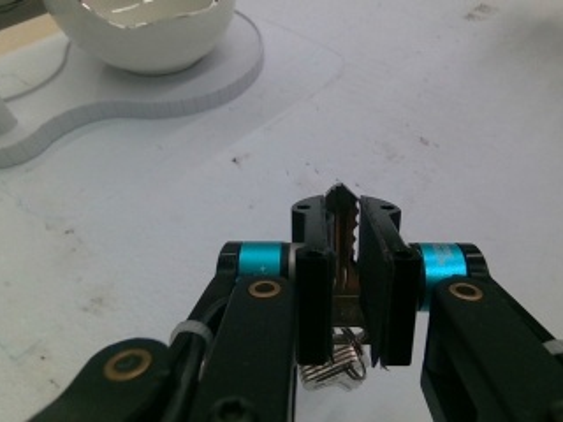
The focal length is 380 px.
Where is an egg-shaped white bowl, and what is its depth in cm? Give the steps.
Pixel: (148, 37)
Opposite edges: (69, 37), (220, 37)
Size in the image = 220 - 69 = 151 px
Real size: about 10.4 cm
Depth = focal length * real size / size in the image = 380 * 10.4 / 151 = 26.2 cm
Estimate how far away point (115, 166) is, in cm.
26.6
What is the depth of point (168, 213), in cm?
24.5
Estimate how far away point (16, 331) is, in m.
0.20
